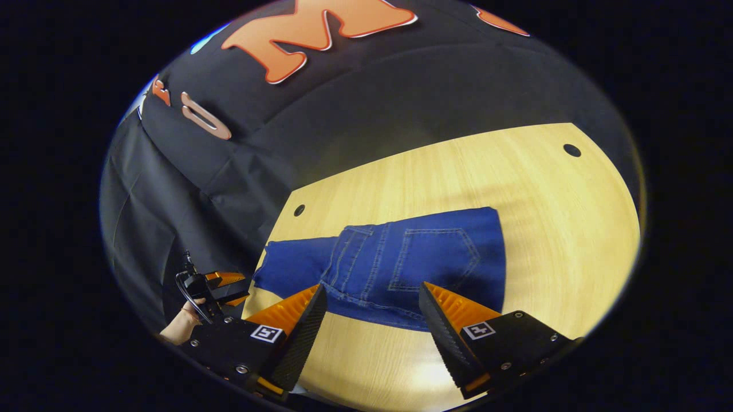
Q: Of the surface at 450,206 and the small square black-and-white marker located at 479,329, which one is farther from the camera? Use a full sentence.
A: Of the small square black-and-white marker located at 479,329 and the surface at 450,206, the camera is farther from the surface at 450,206.
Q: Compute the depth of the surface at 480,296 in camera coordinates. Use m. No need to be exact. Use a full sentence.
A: From where the picture was taken, the surface at 480,296 is about 0.17 meters away.
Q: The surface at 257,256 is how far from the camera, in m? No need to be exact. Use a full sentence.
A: The estimated depth of the surface at 257,256 from the camera is 0.79 meters.
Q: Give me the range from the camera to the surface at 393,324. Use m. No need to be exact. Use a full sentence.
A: The surface at 393,324 appears at a camera distance of 0.22 meters.
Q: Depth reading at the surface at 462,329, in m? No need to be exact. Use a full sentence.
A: Along the camera's viewing axis, the surface at 462,329 is 0.07 meters out.
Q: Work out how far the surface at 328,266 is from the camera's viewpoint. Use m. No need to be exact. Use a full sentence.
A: The estimated depth of the surface at 328,266 from the camera is 0.30 meters.
